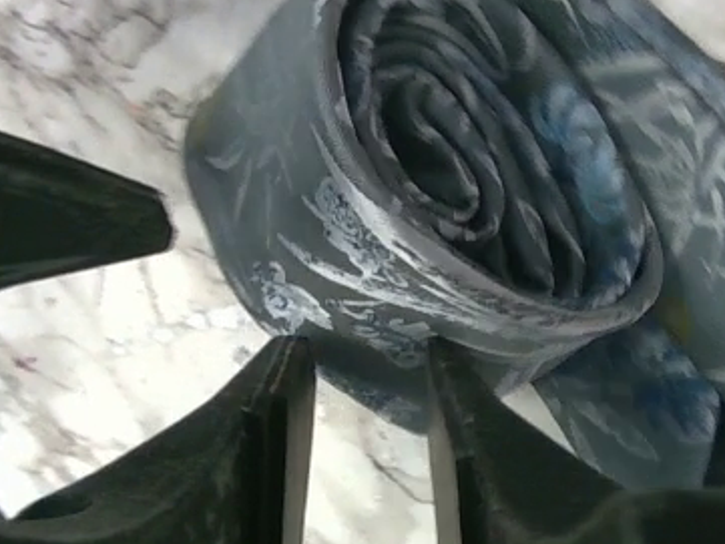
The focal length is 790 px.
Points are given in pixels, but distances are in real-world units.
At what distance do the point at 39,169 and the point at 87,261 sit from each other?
2.1 centimetres

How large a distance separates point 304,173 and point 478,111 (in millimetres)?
35

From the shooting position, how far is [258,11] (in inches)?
8.23

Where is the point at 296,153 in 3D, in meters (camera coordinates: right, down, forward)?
(-0.010, -0.018, 0.123)

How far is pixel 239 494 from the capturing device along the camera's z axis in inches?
3.34

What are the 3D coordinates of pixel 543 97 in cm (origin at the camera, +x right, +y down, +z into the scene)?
(3.4, -3.3, 14.6)

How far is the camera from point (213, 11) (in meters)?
0.218

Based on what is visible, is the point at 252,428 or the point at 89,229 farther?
the point at 89,229

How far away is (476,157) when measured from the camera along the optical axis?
0.436ft

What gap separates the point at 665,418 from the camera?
0.153 metres

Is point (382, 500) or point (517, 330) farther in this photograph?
point (382, 500)

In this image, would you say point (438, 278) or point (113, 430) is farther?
point (113, 430)

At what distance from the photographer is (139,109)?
0.242m

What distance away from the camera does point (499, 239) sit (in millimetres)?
133

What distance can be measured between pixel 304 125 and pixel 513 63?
0.049 m

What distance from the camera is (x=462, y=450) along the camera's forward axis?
0.293 feet

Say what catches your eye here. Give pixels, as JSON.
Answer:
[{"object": "rolled blue-grey patterned tie", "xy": [450, 151]}]
